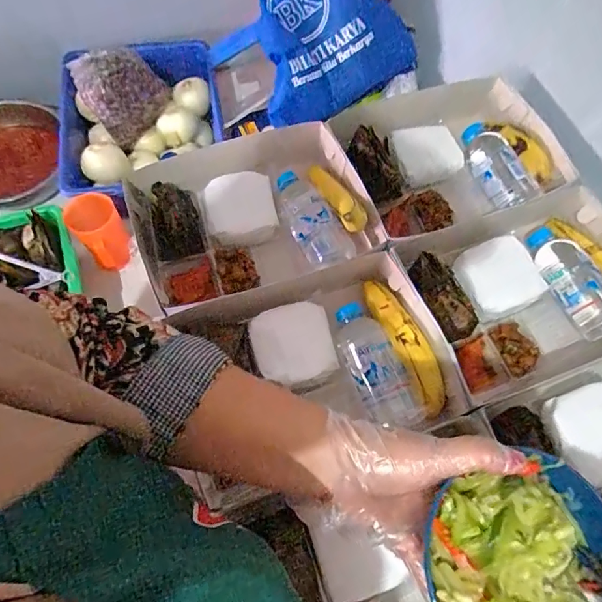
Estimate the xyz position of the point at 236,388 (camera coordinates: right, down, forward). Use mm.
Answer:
(-46, 62, 321)

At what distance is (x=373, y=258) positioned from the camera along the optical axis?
20.89 inches

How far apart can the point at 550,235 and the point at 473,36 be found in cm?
45.9

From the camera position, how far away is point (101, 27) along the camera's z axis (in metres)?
0.776

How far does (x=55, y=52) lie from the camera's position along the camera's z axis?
806 millimetres

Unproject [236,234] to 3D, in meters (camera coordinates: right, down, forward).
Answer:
(-0.082, -0.083, 0.572)

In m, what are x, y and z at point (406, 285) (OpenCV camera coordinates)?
(0.124, -0.019, 0.535)

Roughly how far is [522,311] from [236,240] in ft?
1.216

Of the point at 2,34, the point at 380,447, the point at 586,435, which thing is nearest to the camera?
the point at 380,447

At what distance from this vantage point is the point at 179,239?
1.883ft

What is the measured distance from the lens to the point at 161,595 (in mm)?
215

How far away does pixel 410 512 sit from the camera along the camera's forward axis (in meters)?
0.319

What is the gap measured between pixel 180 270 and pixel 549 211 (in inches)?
19.64

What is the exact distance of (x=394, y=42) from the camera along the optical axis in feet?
2.576

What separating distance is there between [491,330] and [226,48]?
70.4 cm

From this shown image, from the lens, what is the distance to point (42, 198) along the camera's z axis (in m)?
0.859

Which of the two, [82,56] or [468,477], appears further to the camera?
[82,56]

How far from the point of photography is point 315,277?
1.716ft

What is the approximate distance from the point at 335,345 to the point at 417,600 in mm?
266

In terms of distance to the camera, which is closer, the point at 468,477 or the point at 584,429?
the point at 468,477

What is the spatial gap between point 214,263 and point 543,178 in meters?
0.458

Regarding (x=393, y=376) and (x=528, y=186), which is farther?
(x=528, y=186)

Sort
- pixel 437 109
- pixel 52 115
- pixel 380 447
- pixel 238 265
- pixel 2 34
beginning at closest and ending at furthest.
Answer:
1. pixel 380 447
2. pixel 238 265
3. pixel 437 109
4. pixel 2 34
5. pixel 52 115
